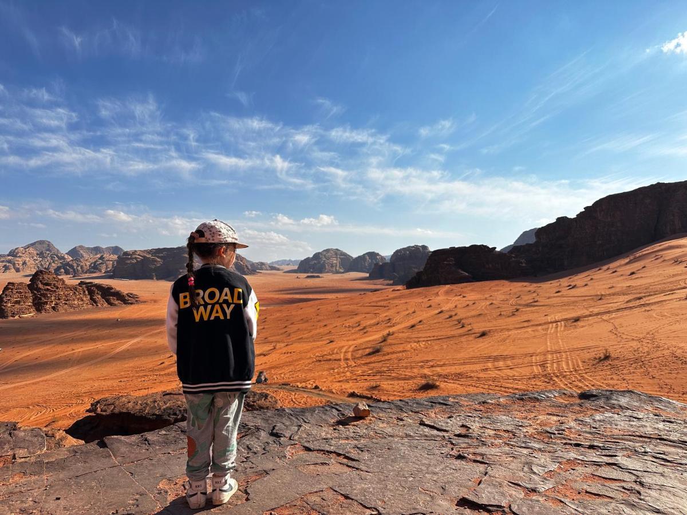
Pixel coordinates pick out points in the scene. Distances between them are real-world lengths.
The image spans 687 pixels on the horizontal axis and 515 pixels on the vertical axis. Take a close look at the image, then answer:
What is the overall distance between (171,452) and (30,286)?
37.1 m

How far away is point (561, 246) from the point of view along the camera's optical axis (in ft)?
123

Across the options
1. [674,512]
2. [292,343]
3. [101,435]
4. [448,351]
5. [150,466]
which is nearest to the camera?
[674,512]

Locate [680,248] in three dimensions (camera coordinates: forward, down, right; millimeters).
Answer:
(26016, -640, 24327)

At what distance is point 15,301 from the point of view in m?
28.2

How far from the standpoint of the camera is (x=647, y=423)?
432cm

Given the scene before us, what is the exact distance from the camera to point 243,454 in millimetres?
3525

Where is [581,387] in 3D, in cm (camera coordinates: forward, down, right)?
(743, 268, 491)

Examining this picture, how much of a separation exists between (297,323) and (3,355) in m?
13.8

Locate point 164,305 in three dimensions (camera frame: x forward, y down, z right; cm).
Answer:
(3578, 474, -1779)

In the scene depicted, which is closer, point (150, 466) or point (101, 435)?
point (150, 466)

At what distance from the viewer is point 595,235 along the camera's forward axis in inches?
1410

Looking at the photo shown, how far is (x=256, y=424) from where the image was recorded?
4426mm

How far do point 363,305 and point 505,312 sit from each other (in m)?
10.4

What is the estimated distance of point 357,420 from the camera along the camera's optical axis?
15.2 ft

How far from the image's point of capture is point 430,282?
37.3 metres

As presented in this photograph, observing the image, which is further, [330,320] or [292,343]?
[330,320]

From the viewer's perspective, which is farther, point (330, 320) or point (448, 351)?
point (330, 320)

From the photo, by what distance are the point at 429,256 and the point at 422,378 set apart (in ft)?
103

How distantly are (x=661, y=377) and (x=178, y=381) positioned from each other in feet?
38.6

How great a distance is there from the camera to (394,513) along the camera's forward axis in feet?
7.72

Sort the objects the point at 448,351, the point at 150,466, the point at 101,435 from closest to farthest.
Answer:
the point at 150,466 < the point at 101,435 < the point at 448,351

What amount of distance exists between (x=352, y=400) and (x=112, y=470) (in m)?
4.61
